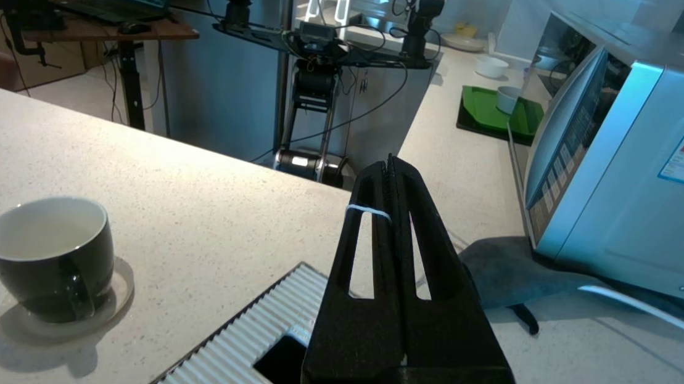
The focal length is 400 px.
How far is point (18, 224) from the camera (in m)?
0.356
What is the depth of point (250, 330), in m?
0.228
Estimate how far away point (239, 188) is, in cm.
59.7
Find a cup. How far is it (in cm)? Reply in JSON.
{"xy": [51, 259], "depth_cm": 31.8}
